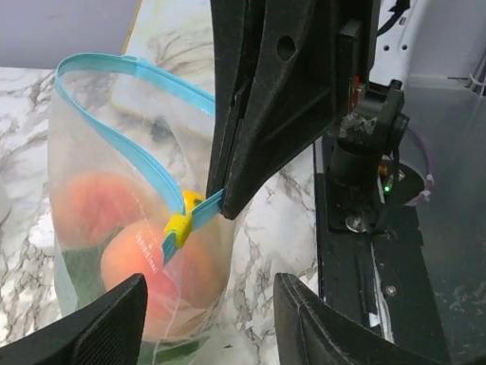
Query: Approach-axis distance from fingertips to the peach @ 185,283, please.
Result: It's 2.9 cm.
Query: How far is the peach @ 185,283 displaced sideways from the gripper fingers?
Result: It comes to 1.4 cm left.
